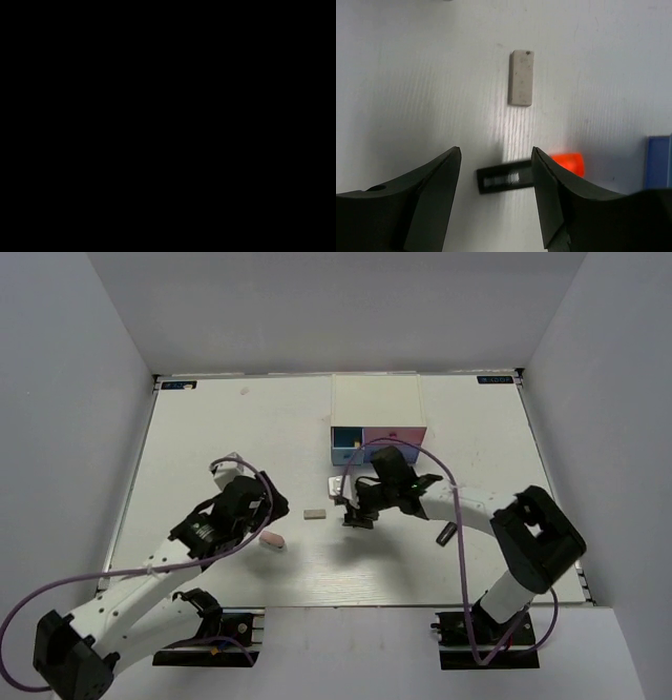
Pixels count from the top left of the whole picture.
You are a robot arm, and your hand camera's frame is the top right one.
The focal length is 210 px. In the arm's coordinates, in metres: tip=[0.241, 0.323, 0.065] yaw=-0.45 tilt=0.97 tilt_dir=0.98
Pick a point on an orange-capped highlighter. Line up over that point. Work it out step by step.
Orange-capped highlighter: pixel (504, 179)
Spot straight below the gripper: (486, 149)
Error right in the image ≈ 0.016 m
Error up in the image ≈ -0.028 m
Image right, in the arm's axes = (cos(yaw), sin(yaw)) = (cos(-0.45), sin(-0.45)) = (0.900, -0.435)
Image up, in the arm's axes = (-sin(yaw), cos(yaw)) = (0.435, 0.900)
Move = error right × image right + error up × image up = 0.016 × (0.900, -0.435) + (-0.028) × (0.435, 0.900) = (0.002, -0.032) m
Target = tip + move = (0.241, 0.323) + (0.002, -0.032) = (0.243, 0.291) m
Length of the move = √(0.002² + (-0.032)²) = 0.032 m
Lined up before the move (within 0.02 m)? 0.032 ≥ 0.02, so no
